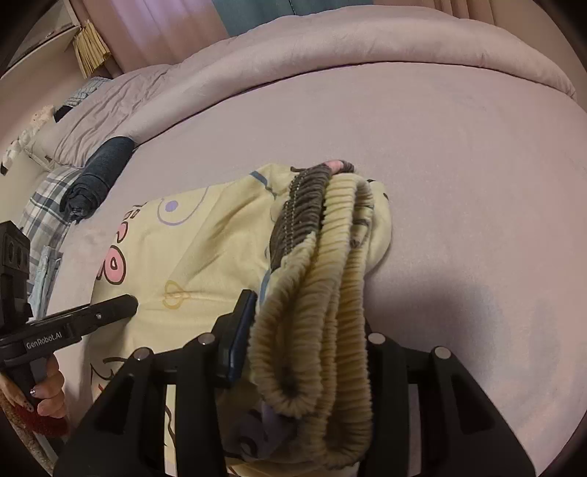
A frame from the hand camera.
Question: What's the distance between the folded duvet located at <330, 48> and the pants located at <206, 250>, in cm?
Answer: 37.7

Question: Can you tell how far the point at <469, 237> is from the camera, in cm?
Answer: 9.9

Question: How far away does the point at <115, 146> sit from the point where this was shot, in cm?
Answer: 38.7

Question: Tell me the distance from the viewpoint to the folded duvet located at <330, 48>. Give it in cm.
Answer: 27.2

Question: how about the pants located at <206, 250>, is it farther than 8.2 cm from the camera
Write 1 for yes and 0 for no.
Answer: 1

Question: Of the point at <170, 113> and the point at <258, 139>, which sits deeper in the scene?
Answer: point at <170, 113>

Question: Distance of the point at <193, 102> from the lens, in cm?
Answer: 37.3

